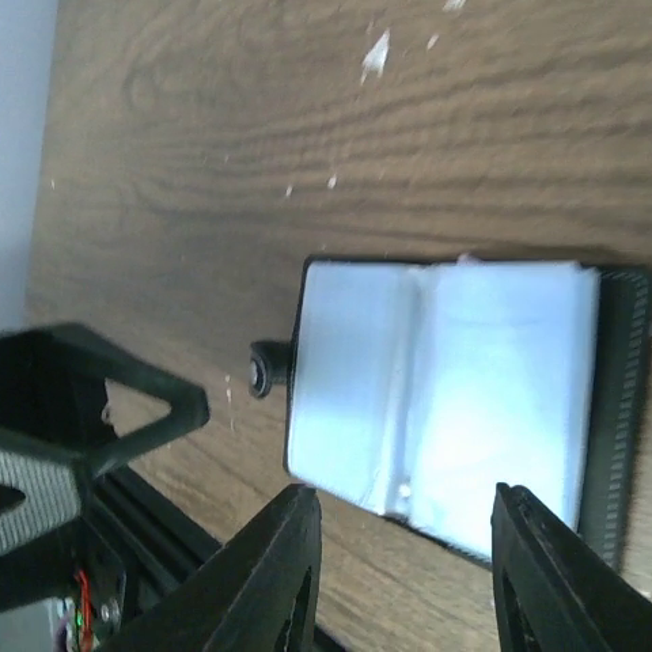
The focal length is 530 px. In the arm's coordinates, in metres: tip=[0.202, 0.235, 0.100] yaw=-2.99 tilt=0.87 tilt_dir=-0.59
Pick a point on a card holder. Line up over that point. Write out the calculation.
Card holder: at (628, 285)
Where the gripper would land: (582, 467)
Error right in the image ≈ 0.013 m
Error up in the image ≈ 0.052 m
Image right, in the arm's axes = (cos(yaw), sin(yaw)) = (cos(-2.99), sin(-2.99)) = (-0.989, -0.151)
Image up, in the arm's axes = (-sin(yaw), cos(yaw)) = (0.151, -0.989)
Move = error right × image right + error up × image up = 0.013 × (-0.989, -0.151) + 0.052 × (0.151, -0.989) = (-0.005, -0.053) m
New position = tip + move = (0.202, 0.235) + (-0.005, -0.053) = (0.197, 0.182) m
Distance to move = √((-0.005)² + (-0.053)²) = 0.053 m
Lined up before the move (within 0.02 m)? 0.053 ≥ 0.02, so no
